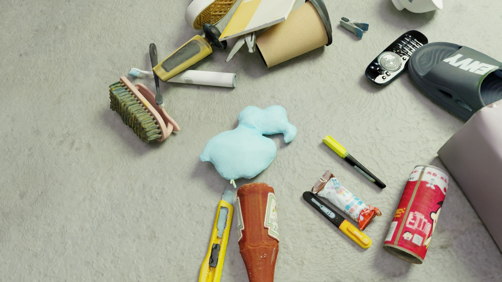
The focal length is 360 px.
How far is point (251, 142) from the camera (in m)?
0.575
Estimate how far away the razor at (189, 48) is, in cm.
67.4
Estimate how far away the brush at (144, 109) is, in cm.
65.5
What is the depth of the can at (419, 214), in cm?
51.2
